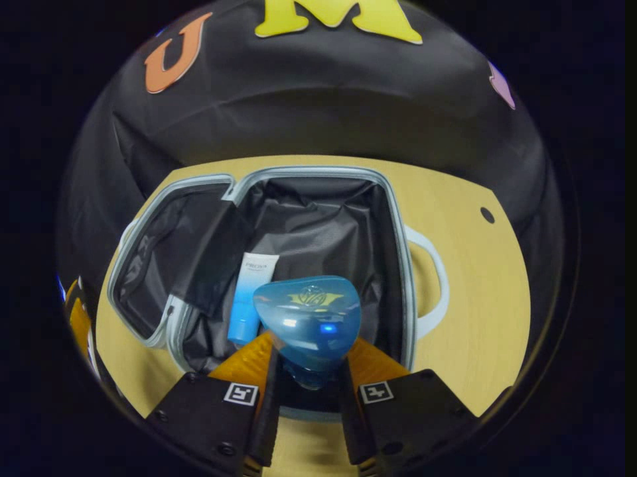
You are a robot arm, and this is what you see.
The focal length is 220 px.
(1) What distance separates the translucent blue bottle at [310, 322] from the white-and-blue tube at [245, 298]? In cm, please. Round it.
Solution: 19cm
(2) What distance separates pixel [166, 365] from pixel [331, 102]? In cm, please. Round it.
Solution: 72cm
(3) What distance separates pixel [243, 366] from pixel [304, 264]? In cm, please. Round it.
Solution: 21cm
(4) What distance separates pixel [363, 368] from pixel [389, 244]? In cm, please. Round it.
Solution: 20cm
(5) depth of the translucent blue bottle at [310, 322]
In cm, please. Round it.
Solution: 8cm
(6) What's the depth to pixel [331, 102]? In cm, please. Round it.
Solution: 47cm
